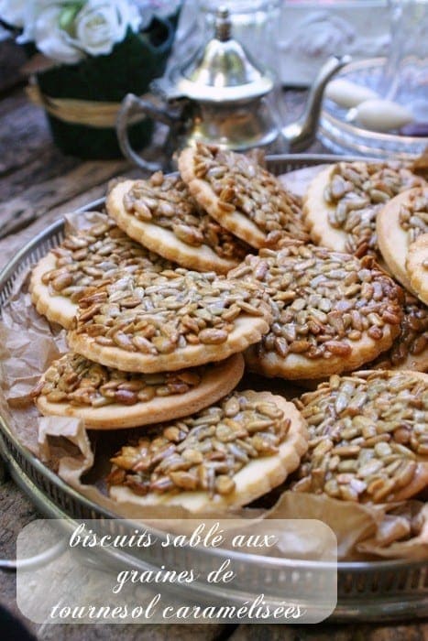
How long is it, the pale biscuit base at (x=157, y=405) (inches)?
Best guess, 2.7 in.
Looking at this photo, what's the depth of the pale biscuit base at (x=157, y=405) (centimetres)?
41.4 cm from the camera.
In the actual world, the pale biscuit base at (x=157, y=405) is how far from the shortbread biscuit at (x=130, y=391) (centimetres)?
Roughly 1.2 cm.
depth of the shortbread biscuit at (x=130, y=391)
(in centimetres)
Looks like 41.9 cm.
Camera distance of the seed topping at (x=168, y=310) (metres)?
I'd say 0.431 m.
